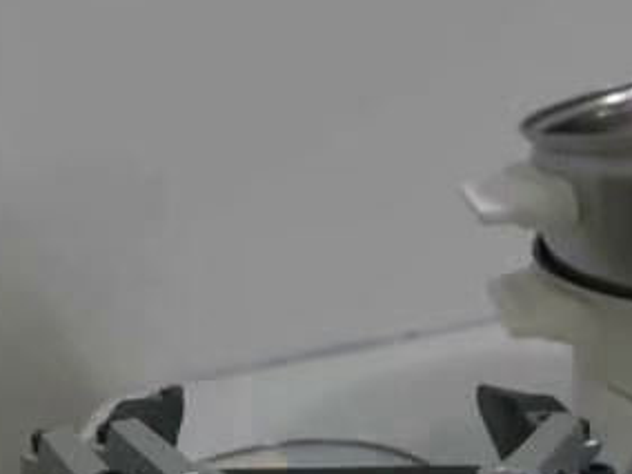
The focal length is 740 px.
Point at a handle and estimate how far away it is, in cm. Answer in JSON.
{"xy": [521, 196], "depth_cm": 35.5}
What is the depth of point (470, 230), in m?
0.719
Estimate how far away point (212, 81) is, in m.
0.708
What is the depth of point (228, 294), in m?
0.751
